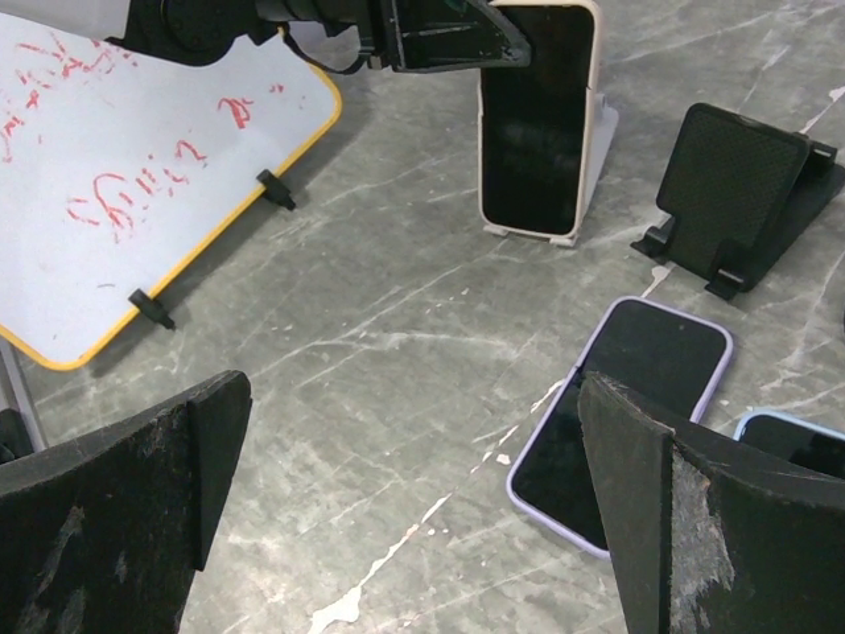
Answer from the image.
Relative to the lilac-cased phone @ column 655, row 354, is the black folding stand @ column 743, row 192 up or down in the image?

Up

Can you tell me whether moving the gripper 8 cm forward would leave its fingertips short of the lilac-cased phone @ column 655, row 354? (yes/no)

Yes

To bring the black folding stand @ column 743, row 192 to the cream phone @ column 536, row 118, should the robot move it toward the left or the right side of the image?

Left

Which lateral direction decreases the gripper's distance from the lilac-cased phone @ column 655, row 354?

Right

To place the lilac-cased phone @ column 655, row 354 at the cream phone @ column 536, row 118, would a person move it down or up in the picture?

Up

